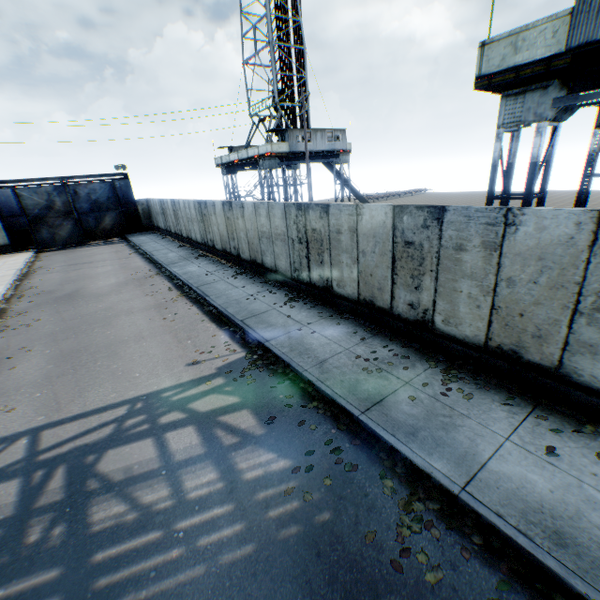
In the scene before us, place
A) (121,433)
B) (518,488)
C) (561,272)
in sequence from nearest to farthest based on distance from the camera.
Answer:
(518,488)
(561,272)
(121,433)

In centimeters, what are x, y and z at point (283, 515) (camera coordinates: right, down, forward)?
(-24, 310, 433)

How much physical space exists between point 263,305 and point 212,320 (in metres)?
1.91

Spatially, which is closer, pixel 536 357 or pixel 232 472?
pixel 232 472

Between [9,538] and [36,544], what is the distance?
481 mm

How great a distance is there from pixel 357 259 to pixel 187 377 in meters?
5.65

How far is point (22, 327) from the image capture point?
11.6 m

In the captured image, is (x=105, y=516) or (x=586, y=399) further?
(x=586, y=399)

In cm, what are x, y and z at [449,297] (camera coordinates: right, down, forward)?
(334, -5, 671)

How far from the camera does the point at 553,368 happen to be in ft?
17.8

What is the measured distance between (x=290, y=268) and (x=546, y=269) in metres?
8.30

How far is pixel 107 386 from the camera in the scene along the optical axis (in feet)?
24.8

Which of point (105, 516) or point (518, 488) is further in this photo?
point (105, 516)

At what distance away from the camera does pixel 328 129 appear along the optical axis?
28.4 metres

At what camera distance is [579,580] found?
3242 millimetres

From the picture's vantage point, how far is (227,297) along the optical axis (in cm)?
1212

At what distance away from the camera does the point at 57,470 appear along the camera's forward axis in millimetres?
5379

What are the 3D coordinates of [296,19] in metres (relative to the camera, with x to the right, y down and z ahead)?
(-0.32, -27.19, 29.05)

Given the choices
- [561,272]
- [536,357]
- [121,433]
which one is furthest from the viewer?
[121,433]

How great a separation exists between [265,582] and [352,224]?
7.61 metres

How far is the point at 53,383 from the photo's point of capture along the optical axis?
25.9 feet

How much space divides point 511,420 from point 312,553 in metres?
4.00

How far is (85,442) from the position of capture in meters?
5.91
